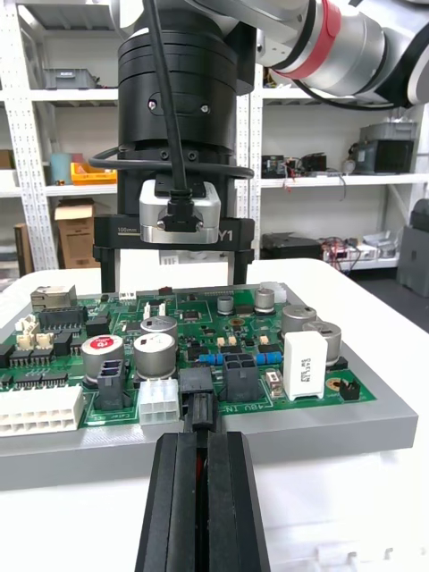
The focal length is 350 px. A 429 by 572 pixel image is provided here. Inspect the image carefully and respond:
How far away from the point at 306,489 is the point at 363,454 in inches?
1.10

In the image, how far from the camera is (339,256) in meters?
2.591

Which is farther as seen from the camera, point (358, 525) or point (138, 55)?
point (138, 55)

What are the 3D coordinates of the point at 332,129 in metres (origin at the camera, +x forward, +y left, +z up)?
(2.688, -0.929, 1.203)

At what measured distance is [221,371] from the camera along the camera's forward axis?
0.544 feet

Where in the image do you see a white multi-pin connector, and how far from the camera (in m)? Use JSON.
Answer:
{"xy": [159, 400], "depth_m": 0.134}

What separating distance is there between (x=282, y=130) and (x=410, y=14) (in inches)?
96.91

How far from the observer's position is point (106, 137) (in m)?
2.476

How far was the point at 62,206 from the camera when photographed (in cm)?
233.7

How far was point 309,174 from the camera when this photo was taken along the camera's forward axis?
2565 millimetres

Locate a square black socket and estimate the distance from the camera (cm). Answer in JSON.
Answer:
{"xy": [239, 375], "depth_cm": 14.4}

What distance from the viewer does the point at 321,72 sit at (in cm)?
36.7

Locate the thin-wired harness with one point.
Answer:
(200,463)

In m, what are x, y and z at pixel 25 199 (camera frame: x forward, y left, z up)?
(2.194, 1.172, 0.537)

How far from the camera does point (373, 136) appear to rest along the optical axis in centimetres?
247.1

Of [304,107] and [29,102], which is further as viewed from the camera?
[304,107]

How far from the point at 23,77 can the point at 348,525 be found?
253.2 centimetres

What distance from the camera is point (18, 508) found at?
0.127 meters

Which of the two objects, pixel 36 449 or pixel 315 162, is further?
pixel 315 162

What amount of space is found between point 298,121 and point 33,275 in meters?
2.452
